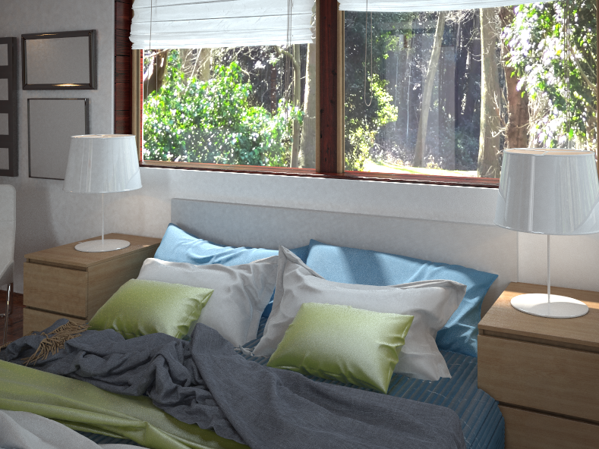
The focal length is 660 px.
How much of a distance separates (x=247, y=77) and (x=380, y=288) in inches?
58.2

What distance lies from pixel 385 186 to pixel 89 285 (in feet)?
4.89

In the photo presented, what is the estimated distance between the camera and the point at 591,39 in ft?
8.96

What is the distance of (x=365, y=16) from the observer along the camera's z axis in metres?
3.20

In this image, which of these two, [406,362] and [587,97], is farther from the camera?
[587,97]

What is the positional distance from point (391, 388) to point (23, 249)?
2923 millimetres

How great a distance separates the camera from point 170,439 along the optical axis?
1976mm

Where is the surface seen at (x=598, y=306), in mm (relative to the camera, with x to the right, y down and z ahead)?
(1131, 307, 2578)

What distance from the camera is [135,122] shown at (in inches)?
158

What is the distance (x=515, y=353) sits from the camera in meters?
2.36

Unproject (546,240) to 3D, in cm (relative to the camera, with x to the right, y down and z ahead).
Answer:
(105, 7, 285)

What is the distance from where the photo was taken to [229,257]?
10.8 feet

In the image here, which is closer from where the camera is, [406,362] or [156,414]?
[156,414]

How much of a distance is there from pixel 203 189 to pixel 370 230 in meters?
1.01

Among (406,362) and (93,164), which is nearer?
(406,362)

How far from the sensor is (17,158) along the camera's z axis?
434 cm

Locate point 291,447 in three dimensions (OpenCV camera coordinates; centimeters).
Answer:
(-2, 55, 182)

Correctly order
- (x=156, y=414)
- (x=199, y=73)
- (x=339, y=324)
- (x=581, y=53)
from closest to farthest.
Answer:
1. (x=156, y=414)
2. (x=339, y=324)
3. (x=581, y=53)
4. (x=199, y=73)

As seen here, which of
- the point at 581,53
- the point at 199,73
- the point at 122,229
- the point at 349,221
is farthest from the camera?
the point at 122,229

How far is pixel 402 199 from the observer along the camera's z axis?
3.13 meters

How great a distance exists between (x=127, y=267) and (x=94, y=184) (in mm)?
459

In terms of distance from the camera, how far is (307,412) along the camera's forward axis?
6.36ft

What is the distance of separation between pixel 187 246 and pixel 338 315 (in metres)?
1.16
